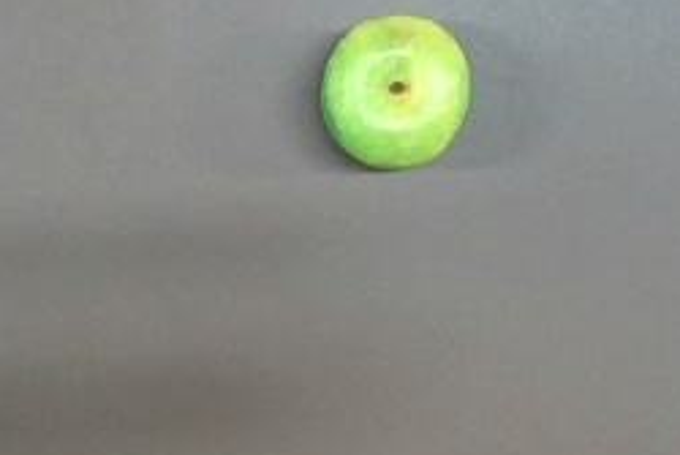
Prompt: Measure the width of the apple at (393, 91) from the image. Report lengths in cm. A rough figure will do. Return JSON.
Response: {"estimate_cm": 7}

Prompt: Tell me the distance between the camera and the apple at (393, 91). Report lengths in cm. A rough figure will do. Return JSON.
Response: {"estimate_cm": 52}

